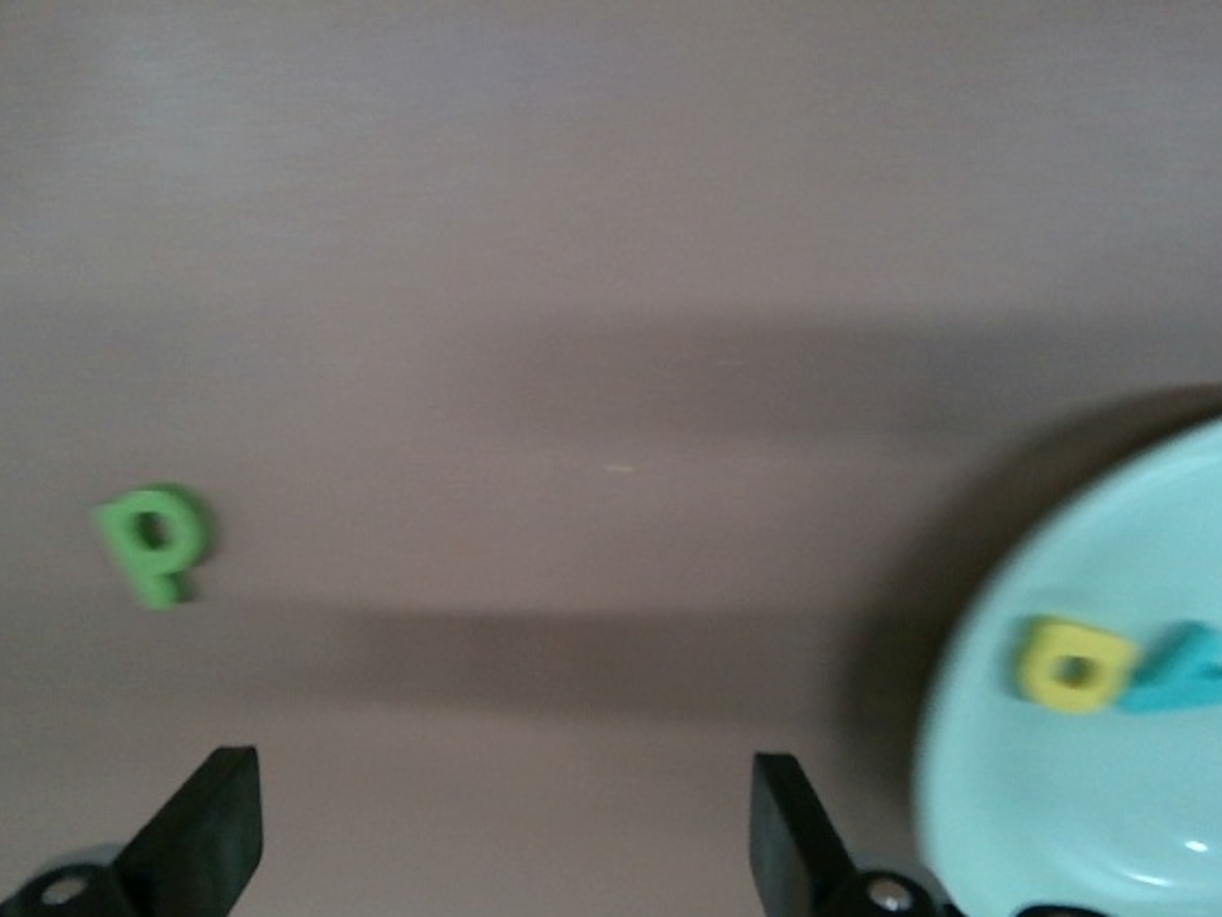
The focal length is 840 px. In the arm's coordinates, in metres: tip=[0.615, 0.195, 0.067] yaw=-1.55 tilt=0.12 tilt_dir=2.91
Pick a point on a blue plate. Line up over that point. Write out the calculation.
Blue plate: at (1117, 809)
Spot straight below the gripper: (534, 619)
Offset right in the picture ≈ 0.169 m
Offset up in the picture ≈ -0.060 m
Picture right, in the arm's axes = (cos(yaw), sin(yaw)) = (cos(-1.55), sin(-1.55)) = (0.021, -1.000)
Picture up, in the arm's axes = (-sin(yaw), cos(yaw)) = (1.000, 0.021)
Move = offset right × picture right + offset up × picture up = 0.169 × (0.021, -1.000) + (-0.060) × (1.000, 0.021) = (-0.056, -0.170) m
New position = tip + move = (0.615, 0.195) + (-0.056, -0.170) = (0.559, 0.025) m
Length of the move = √((-0.056)² + (-0.170)²) = 0.179 m
Lined up already (within 0.02 m)? 0.179 ≥ 0.02, so no
